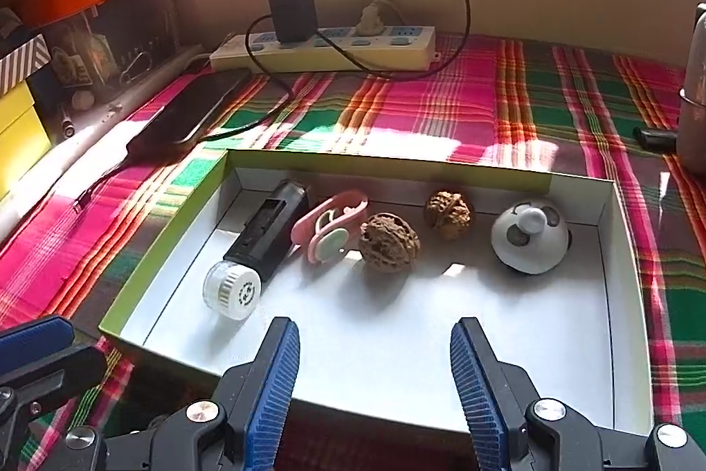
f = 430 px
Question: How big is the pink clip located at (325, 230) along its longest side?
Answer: close to 44 millimeters

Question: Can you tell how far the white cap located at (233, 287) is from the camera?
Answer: Looks like 197 millimeters.

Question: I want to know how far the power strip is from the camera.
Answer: I'd say 400 millimeters.

